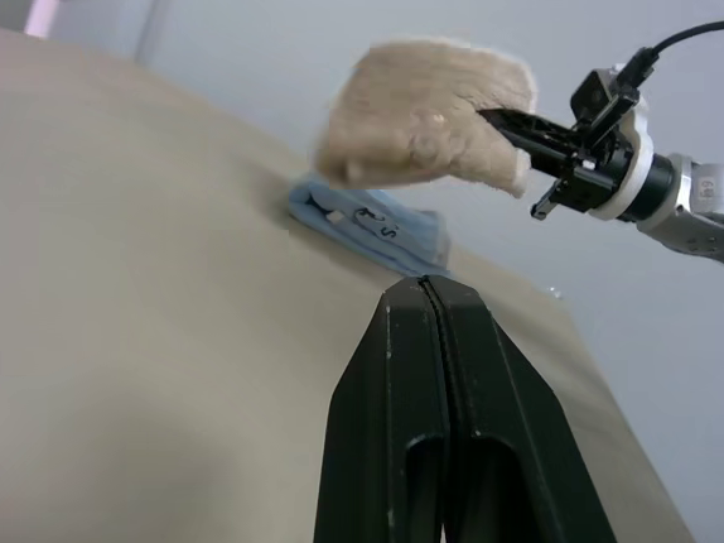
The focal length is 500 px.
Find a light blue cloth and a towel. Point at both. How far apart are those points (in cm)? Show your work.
Light blue cloth: at (366, 216), depth ≈ 42.9 cm
Towel: at (425, 111), depth ≈ 28.8 cm
Difference across the image ≈ 6.2 cm
Depth difference = 42.9 - 28.8 = 14.1 cm
Distance = √(difference across the image² + depth difference²) = √(6.2² + 14.1²) = 15.4 cm
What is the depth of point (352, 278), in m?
0.372
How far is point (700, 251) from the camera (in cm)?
33.7
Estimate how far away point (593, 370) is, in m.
0.447
